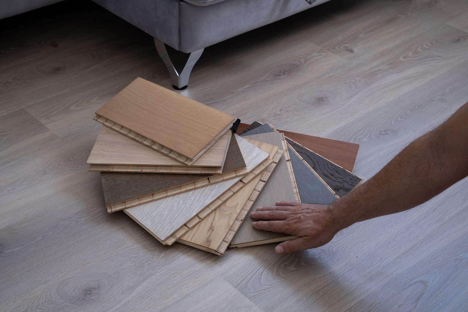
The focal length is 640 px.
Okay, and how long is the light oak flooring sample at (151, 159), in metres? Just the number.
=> 0.28
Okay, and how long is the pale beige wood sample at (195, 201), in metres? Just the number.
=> 0.29
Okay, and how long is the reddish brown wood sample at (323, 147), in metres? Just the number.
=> 0.29
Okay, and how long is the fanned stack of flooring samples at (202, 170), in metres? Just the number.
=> 0.54
